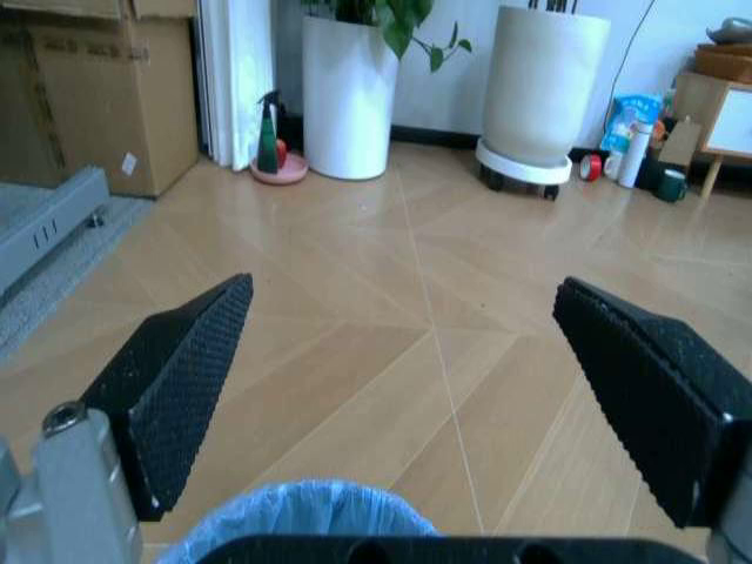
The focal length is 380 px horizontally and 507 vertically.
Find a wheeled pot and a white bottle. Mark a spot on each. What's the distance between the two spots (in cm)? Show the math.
Wheeled pot: pixel (543, 88), depth ≈ 136.1 cm
White bottle: pixel (636, 156), depth ≈ 174.6 cm
Offset across the image ≈ 61.0 cm
Depth offset = 174.6 − 136.1 = 38.5 cm
Straight-line distance = √(offset across the image² + depth offset²) = √(61.0² + 38.5²) = 72.1 cm
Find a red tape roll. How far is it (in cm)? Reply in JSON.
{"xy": [590, 168], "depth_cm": 177.2}
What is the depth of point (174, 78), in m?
1.220
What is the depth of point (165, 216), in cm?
110.5
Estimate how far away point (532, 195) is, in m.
1.578
